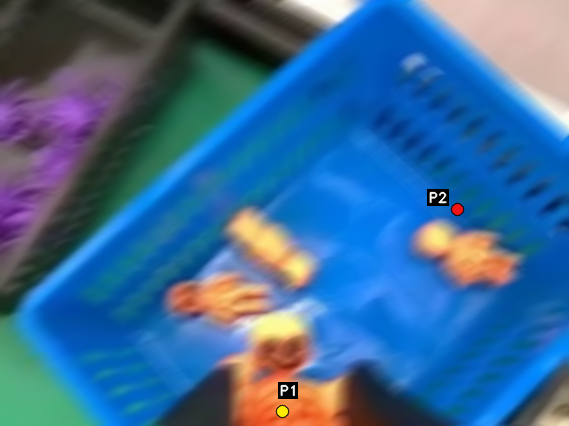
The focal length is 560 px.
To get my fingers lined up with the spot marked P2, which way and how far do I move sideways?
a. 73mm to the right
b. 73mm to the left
a
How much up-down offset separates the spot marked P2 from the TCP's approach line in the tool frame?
13mm up.
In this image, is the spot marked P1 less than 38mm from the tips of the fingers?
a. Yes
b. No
b
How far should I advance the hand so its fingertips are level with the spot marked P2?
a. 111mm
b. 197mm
a
